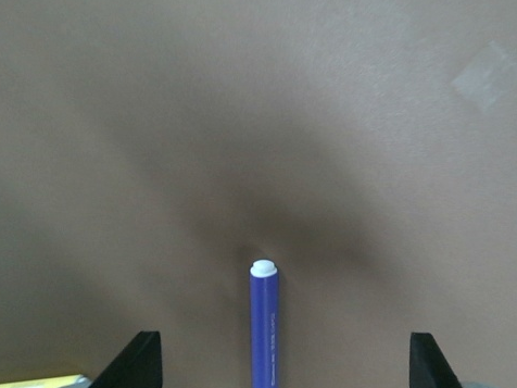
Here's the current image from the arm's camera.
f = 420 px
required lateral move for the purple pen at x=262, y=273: left
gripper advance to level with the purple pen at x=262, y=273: 7.3 centimeters
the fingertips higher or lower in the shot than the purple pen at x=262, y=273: lower
